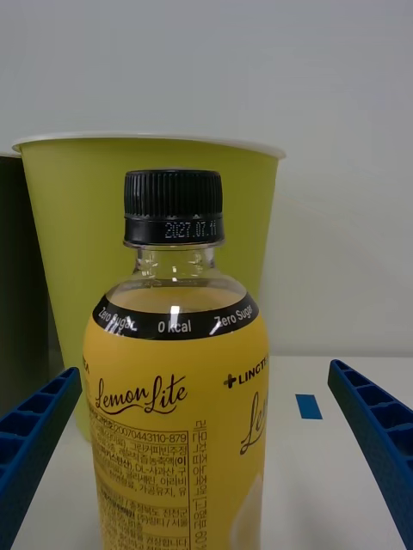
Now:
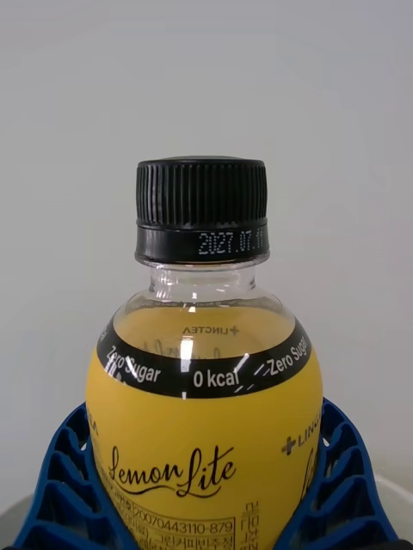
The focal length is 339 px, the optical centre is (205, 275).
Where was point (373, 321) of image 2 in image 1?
[245, 41]
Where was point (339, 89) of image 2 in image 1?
out of view
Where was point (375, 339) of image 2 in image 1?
[244, 56]
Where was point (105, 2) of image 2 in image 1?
out of view
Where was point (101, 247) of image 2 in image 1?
out of view
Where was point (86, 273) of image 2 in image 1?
out of view
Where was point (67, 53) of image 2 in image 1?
out of view
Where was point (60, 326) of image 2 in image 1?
out of view
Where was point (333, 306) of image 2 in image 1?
[217, 19]
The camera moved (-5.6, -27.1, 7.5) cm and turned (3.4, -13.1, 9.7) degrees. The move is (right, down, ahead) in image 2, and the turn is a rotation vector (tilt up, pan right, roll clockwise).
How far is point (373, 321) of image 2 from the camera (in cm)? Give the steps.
Match in image 1: (245, 41)
Lens distortion: too large to triangulate
Depth by eye ≈ 27.2 cm
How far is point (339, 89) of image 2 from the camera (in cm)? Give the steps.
Match in image 1: out of view, so can't triangulate
Depth by eye ≈ 25.4 cm
